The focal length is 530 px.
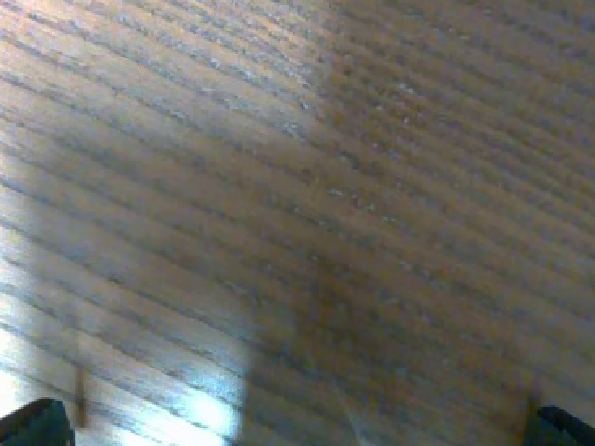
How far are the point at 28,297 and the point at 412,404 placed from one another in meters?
0.074

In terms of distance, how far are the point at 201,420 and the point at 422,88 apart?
7.2cm

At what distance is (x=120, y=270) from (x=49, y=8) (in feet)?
0.148

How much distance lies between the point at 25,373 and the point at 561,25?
0.112 meters

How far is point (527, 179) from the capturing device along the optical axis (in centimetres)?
8.9

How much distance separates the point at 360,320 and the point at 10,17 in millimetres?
78

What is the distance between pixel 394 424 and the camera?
0.316ft

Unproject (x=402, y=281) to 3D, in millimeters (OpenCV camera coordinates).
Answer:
(18, 10, 92)

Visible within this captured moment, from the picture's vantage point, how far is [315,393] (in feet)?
0.315

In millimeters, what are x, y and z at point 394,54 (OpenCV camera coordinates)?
(16, -27, 87)

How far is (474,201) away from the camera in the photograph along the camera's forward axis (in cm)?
9.0

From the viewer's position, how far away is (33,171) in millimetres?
92

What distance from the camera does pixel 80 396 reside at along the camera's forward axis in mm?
99

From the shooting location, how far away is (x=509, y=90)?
0.284 feet

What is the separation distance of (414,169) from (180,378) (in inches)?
2.24

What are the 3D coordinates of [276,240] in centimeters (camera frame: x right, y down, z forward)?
(-0.4, 0.3, 9.2)

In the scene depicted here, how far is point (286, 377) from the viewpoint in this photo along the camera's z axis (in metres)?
0.096

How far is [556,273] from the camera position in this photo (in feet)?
0.298
